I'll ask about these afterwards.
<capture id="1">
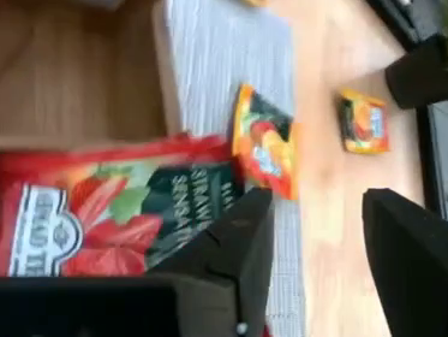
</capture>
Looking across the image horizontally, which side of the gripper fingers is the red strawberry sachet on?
left
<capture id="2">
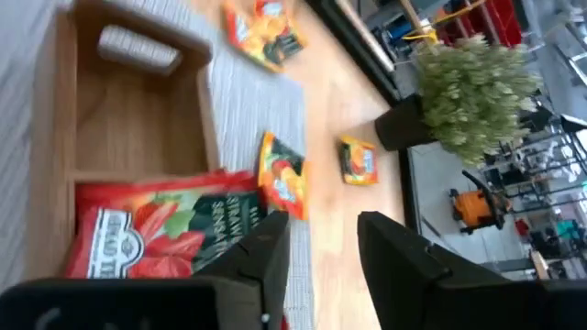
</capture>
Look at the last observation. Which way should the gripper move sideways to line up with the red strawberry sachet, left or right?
left
